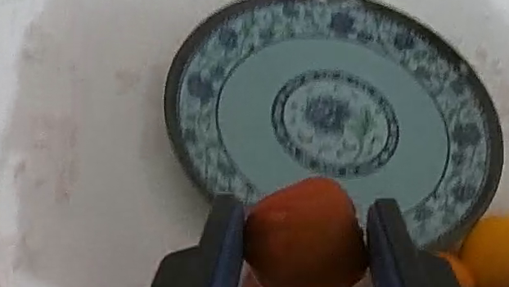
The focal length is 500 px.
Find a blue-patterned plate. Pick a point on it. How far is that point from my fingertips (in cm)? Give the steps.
Where the fingertips would meet: pixel (299, 213), depth ≈ 13.1 cm
Blue-patterned plate: pixel (310, 82), depth ≈ 27.5 cm
Ahead = object depth - fingertip depth = 27.5 - 13.1 = 14.4 cm
Right of the fingertips ≈ 0.6 cm
Down from the fingertips ≈ -3.5 cm
Total distance = sqrt(ahead^2 + right^2 + down^2) = sqrt(14.4^2 + 0.6^2 + (-3.5)^2) = 14.8 cm
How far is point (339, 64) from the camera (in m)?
0.288
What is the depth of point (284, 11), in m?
0.299
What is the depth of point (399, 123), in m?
0.266
